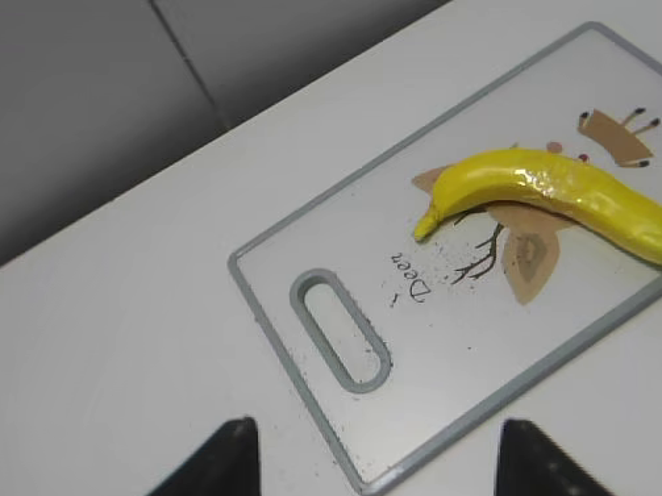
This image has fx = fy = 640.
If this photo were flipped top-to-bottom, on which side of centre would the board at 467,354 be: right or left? right
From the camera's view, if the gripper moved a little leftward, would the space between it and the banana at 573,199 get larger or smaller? larger
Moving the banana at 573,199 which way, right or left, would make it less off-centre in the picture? left
